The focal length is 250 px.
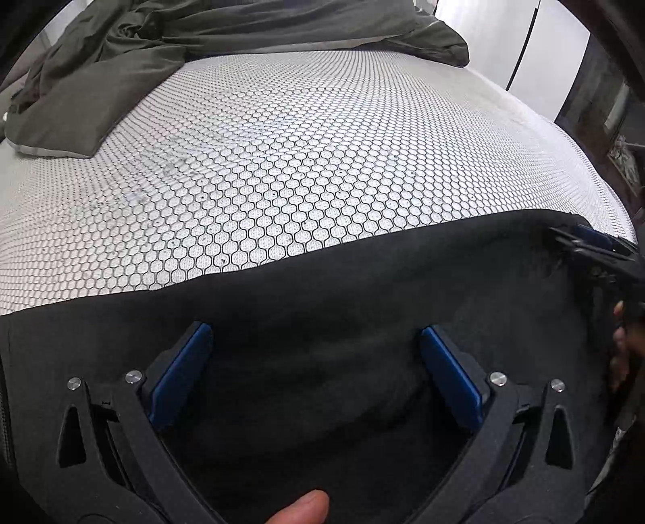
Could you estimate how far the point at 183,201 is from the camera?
0.162 meters

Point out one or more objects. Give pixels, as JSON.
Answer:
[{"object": "black pants", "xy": [323, 306]}, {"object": "bed", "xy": [323, 161]}, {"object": "rumpled grey-green blanket", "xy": [161, 48]}]

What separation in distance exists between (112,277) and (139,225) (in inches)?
1.73

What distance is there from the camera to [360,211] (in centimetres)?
16.6

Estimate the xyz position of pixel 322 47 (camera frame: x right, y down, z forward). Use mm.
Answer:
(16, -557, 484)

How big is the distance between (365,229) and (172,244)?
0.416 feet

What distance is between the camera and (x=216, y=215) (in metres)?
0.157

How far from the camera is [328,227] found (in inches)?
6.19

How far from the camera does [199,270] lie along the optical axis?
0.137 metres

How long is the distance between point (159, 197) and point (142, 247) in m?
0.046

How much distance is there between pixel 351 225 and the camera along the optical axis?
0.522ft

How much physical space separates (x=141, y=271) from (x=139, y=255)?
0.043 ft

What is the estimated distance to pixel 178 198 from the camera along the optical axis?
0.163 metres

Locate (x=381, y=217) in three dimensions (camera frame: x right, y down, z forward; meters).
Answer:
(0.045, -0.027, 0.164)

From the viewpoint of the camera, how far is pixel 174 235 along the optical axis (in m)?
0.147
